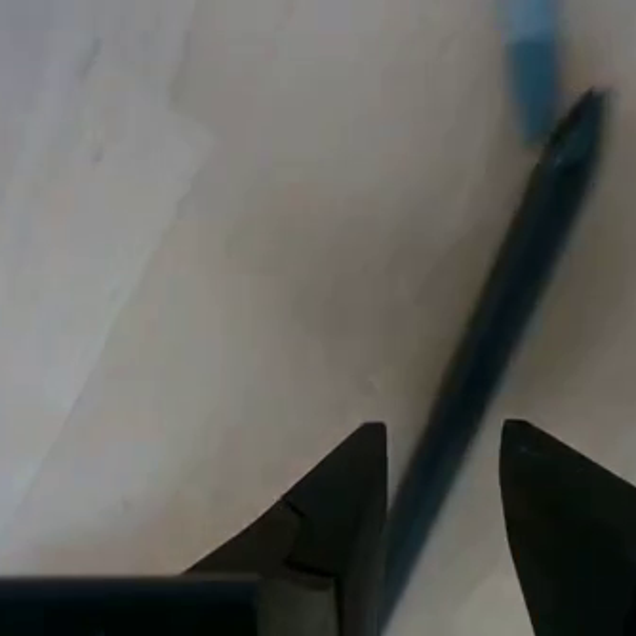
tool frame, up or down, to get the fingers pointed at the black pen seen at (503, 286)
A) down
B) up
B)
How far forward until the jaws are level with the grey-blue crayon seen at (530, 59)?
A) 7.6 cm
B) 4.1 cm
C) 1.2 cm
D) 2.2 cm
D)
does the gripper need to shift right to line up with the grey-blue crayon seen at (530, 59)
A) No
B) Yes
B)
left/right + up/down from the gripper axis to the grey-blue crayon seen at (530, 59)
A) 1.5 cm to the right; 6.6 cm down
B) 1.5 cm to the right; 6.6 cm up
B)
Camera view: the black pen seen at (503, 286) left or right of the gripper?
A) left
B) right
B)
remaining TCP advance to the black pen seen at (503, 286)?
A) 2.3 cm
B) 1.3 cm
A)
